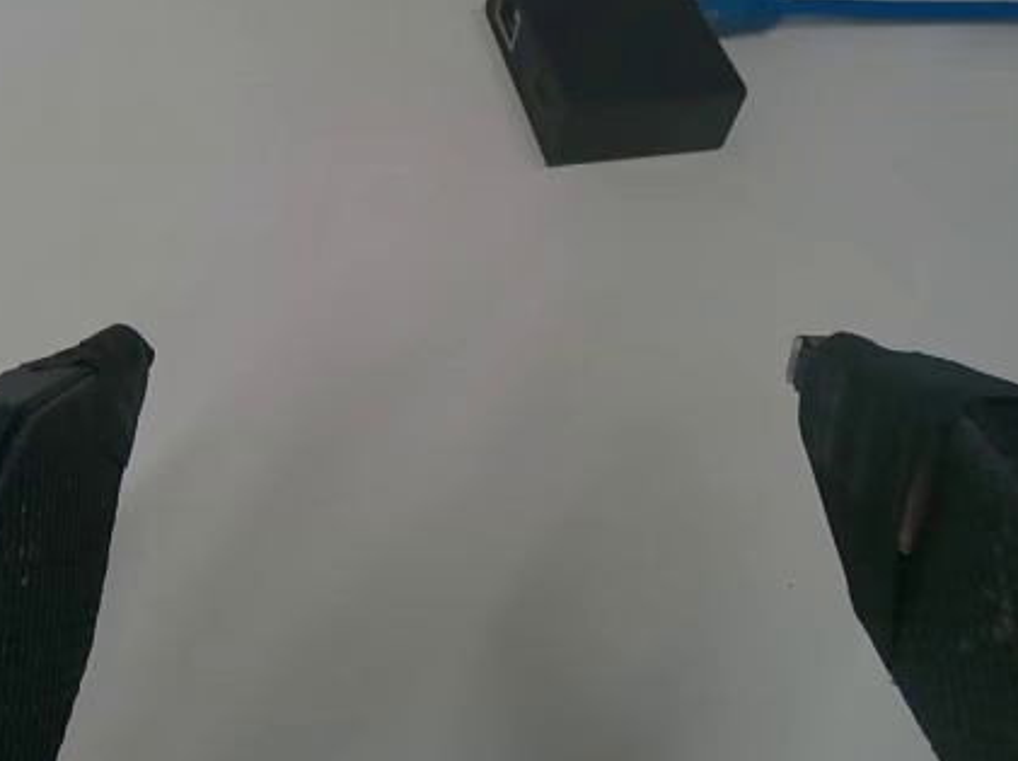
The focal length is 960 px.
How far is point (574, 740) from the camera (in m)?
0.136
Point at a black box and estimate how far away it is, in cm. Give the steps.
Pixel: (622, 73)
Opposite edges: (506, 62), (715, 41)
Size in pixels = √((715 - 506)² + (62 - 41)²) = 210 px
Physical size ≈ 4.8 cm
Distance = focal length × physical size / size in pixels = 960 × 4.8 / 210 = 21.9 cm
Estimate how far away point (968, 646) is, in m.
0.070
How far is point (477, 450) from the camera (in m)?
0.170
